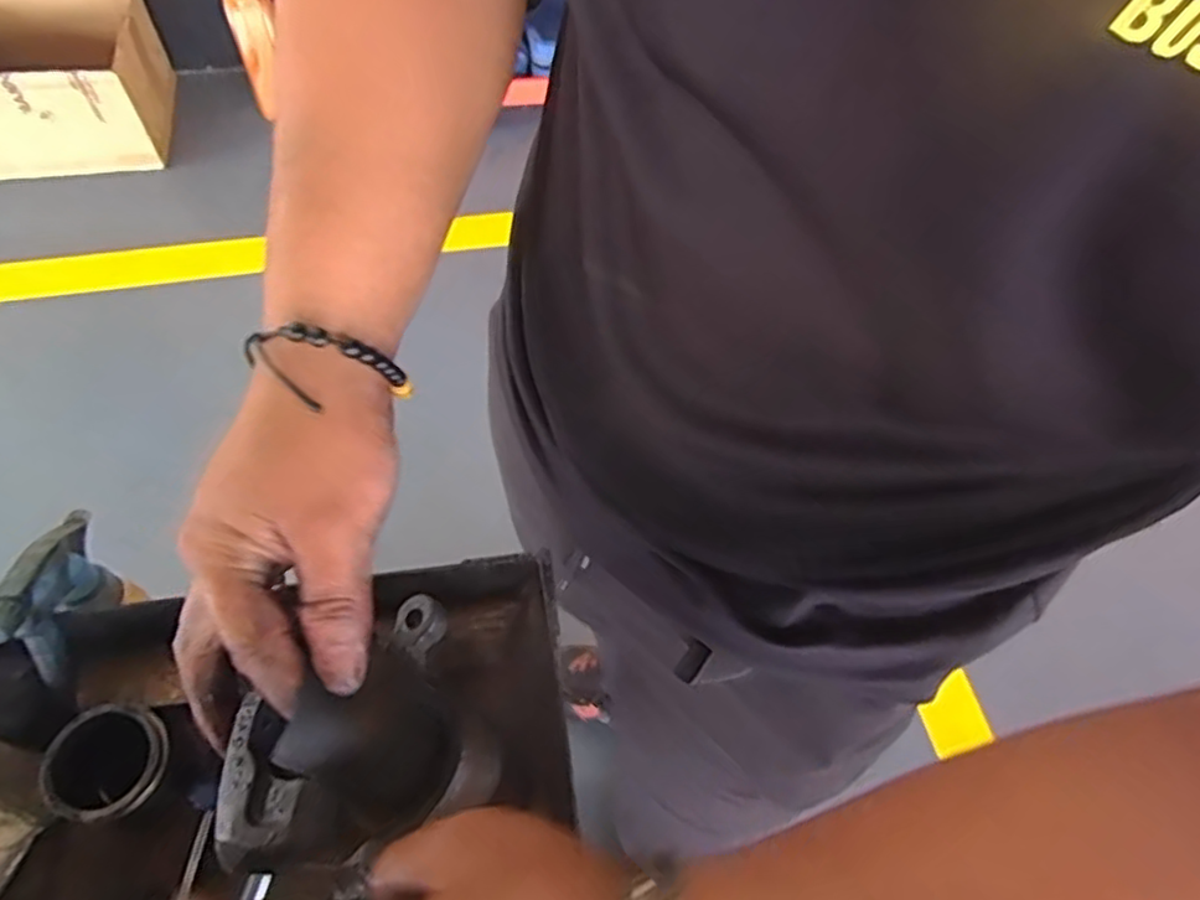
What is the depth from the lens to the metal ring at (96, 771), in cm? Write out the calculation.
Edge pixels: (39, 766), (167, 766)
Actual size parallel to the image plane ≈ 6.0 cm
Apparent size = 167 - 39 = 128 px
Focal length ≈ 750 px
Depth = focal length * actual size / apparent size = 750 * 6.0 / 128 = 35.2 cm
